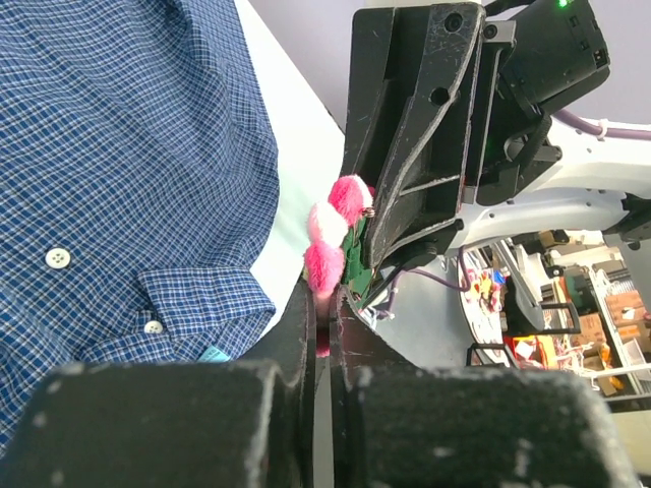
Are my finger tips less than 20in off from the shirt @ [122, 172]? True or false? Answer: True.
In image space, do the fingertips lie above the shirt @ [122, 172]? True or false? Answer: False.
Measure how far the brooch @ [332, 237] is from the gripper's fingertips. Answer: 2.8cm.
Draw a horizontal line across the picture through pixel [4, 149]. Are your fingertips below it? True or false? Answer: True.
